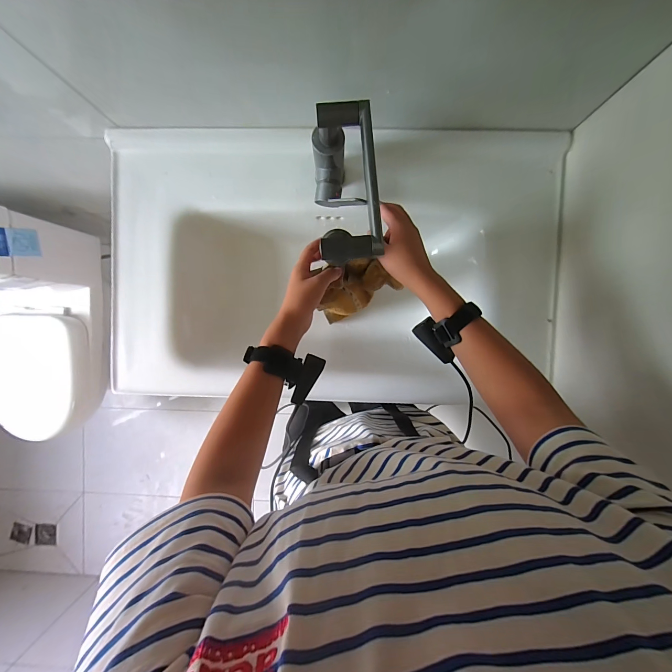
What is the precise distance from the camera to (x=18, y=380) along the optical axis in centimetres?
107.6

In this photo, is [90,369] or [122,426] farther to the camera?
[122,426]

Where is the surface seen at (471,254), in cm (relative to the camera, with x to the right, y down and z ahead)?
(26.4, -15.9, 60.0)

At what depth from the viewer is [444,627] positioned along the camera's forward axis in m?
0.15

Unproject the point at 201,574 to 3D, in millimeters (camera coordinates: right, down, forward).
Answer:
(-92, 163, 210)

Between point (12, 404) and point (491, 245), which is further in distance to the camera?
point (12, 404)

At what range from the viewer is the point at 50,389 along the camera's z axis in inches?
45.83

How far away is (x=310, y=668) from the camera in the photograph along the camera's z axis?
0.471 ft

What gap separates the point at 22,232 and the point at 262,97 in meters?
0.75

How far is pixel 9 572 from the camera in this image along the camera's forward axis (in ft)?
4.31

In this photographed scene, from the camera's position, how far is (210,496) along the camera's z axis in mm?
285

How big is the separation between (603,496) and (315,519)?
0.703 feet

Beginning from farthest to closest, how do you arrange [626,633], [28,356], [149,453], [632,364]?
[149,453]
[28,356]
[632,364]
[626,633]

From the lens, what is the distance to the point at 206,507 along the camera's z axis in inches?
10.68

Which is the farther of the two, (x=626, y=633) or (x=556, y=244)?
(x=556, y=244)

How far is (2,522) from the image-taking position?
1.42 m

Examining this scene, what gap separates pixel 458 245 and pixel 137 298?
62.6cm

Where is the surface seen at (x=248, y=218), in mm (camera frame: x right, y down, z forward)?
(-169, -227, 596)

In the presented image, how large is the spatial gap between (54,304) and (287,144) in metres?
1.01

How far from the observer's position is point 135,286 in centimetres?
57.0

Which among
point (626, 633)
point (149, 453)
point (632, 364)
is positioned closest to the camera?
point (626, 633)

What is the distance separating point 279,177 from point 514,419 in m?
0.55

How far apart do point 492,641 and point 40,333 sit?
154.8 centimetres
